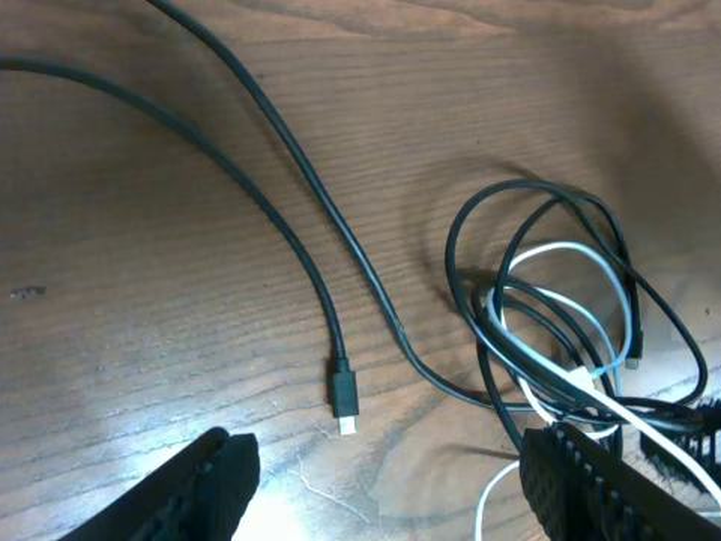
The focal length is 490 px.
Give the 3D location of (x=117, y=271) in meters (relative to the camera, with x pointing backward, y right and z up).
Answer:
(-0.198, -0.096, 0.000)

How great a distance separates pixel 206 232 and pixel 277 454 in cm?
10.2

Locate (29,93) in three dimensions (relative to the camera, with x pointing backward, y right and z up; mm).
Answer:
(-191, -126, 67)

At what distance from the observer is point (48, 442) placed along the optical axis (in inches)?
7.30

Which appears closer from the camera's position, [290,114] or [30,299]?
[30,299]

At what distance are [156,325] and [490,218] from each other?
0.585 feet

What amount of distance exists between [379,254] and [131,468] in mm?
140

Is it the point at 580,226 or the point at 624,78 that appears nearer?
the point at 580,226

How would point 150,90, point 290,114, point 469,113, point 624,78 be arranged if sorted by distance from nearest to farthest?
point 150,90, point 290,114, point 469,113, point 624,78

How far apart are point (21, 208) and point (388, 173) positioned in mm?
155

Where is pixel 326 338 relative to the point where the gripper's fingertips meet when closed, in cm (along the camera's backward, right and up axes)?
(-13.5, -2.0, 0.2)

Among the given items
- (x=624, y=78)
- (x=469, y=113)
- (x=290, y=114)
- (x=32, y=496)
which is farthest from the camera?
(x=624, y=78)

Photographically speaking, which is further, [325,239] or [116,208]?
[325,239]

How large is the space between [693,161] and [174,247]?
0.36 m

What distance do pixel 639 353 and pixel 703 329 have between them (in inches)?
3.24

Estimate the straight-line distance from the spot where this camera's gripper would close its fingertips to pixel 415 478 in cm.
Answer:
16.5

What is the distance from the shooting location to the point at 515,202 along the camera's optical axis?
0.918 feet

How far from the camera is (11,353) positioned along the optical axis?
0.18m

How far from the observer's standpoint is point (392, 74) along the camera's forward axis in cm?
25.4

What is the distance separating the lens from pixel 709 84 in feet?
1.20

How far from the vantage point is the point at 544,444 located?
0.09 m

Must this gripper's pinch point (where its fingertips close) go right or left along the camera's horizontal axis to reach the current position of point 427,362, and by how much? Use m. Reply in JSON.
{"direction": "right", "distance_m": 0.030}

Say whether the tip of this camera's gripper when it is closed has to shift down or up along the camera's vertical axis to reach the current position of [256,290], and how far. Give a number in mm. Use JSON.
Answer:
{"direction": "up", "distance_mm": 25}

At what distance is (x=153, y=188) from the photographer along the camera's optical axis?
0.674ft

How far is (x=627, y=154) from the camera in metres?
0.32

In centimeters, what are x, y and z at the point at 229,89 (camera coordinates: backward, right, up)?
(-22.0, -5.8, 8.1)

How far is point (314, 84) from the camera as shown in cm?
23.6
